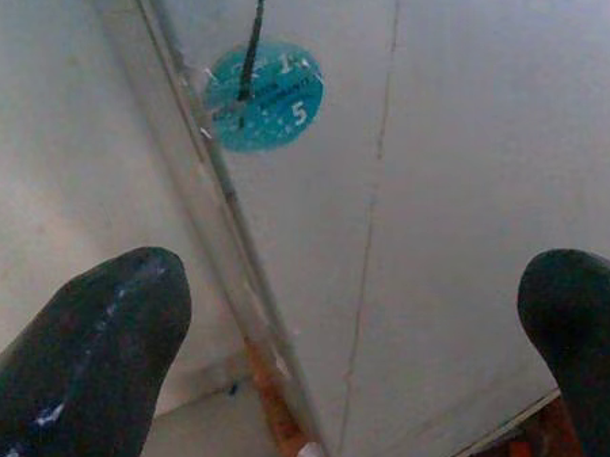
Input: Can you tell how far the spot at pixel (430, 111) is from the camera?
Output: Roughly 40.7 cm
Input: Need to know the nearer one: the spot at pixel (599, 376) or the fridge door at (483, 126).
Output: The spot at pixel (599, 376)
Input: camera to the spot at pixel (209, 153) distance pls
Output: Roughly 35.8 cm
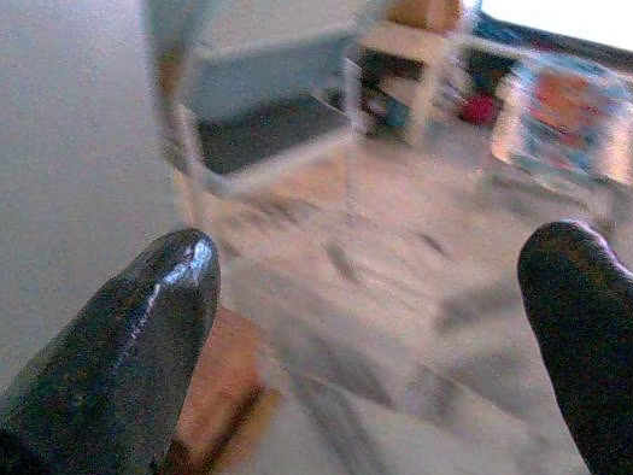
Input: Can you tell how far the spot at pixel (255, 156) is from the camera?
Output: Roughly 86.9 cm
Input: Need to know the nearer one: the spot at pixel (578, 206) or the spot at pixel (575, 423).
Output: The spot at pixel (575, 423)
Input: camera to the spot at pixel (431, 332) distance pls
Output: Roughly 109.6 cm
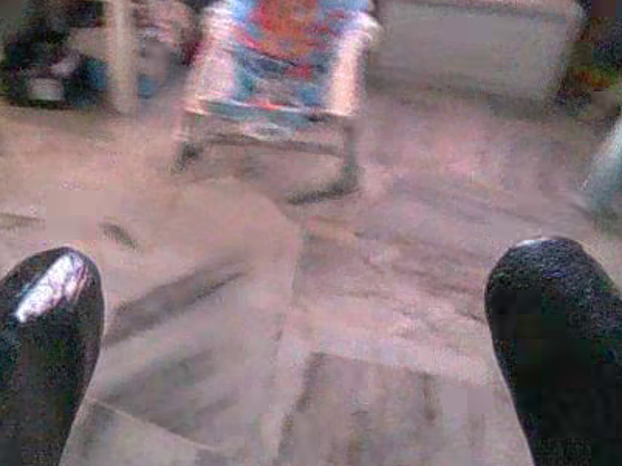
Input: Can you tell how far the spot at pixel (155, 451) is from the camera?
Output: Roughly 92.2 cm
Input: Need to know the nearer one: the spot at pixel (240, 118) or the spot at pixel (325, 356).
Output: The spot at pixel (325, 356)
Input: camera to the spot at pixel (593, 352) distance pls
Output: Roughly 7.8 cm
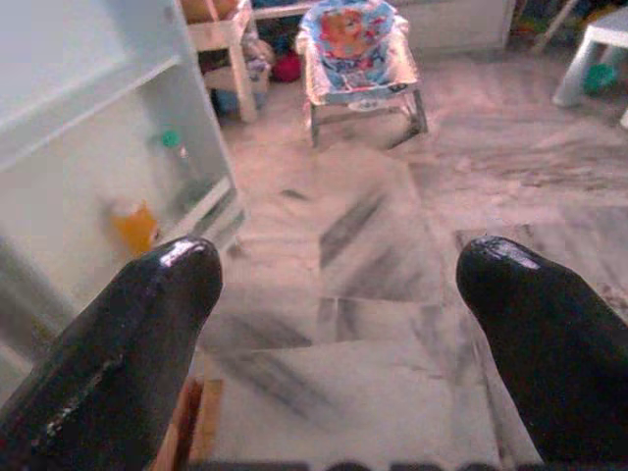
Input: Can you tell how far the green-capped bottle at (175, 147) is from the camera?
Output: Roughly 67.1 cm
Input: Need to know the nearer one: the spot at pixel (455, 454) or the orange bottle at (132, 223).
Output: The orange bottle at (132, 223)
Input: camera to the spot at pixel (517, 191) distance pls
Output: Roughly 121.5 cm
